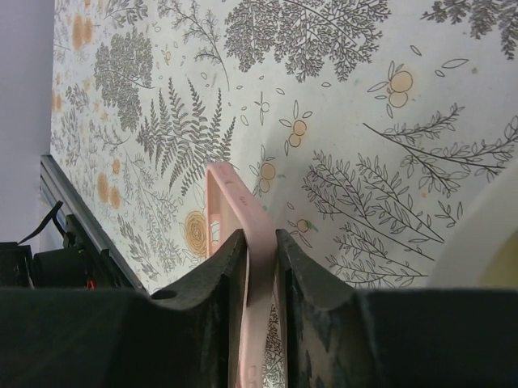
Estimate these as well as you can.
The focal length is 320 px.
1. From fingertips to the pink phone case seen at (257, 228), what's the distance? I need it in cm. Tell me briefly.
Something like 1.8cm.
